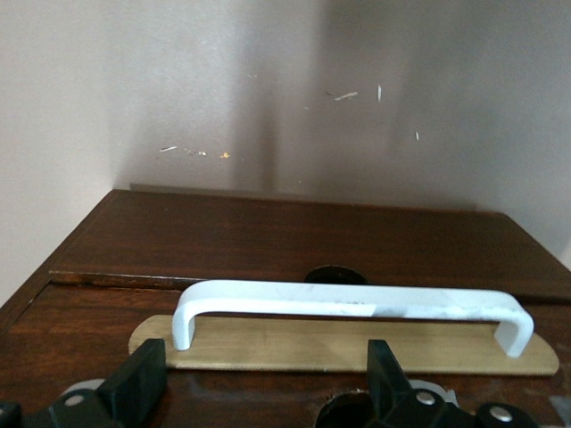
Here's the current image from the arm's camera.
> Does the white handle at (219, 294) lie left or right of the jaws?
Left
